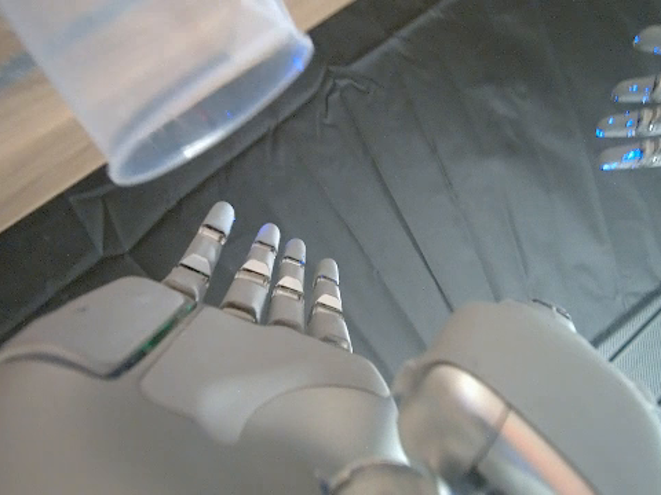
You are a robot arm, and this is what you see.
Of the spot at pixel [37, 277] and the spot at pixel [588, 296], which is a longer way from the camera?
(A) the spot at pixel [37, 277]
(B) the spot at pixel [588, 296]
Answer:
B
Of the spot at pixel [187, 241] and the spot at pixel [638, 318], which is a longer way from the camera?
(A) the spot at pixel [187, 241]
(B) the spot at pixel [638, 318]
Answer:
B
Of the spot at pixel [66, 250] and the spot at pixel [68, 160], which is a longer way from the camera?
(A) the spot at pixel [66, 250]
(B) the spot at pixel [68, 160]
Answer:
A
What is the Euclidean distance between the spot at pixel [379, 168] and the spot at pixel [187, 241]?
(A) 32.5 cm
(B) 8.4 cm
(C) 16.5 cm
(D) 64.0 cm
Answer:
A
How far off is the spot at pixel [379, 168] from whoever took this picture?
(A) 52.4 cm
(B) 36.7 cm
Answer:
A
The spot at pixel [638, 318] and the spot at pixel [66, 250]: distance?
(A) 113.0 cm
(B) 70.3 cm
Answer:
A
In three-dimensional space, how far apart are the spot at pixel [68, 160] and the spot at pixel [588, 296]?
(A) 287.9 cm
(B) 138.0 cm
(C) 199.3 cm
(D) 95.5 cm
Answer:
D
